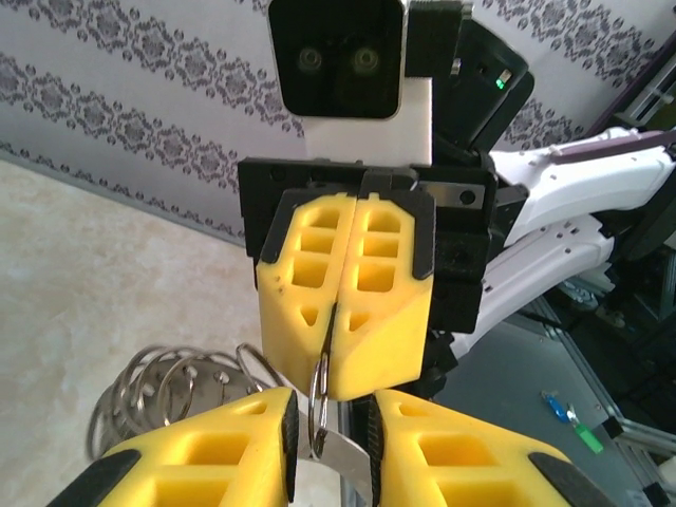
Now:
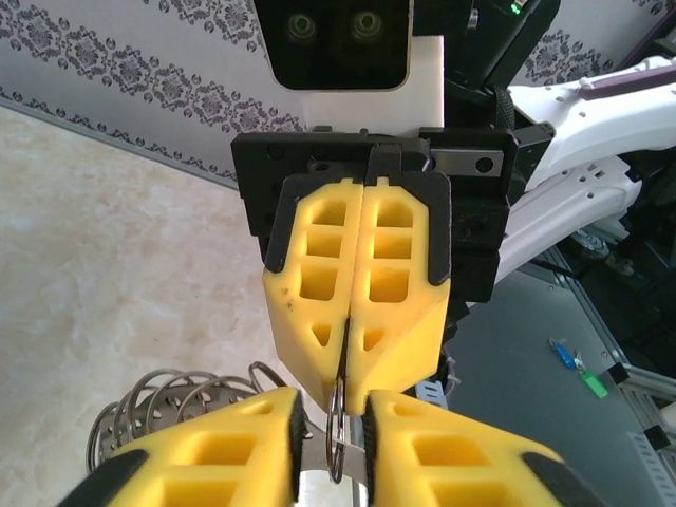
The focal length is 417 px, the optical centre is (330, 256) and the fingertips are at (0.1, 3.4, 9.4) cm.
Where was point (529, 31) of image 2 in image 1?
[509, 105]
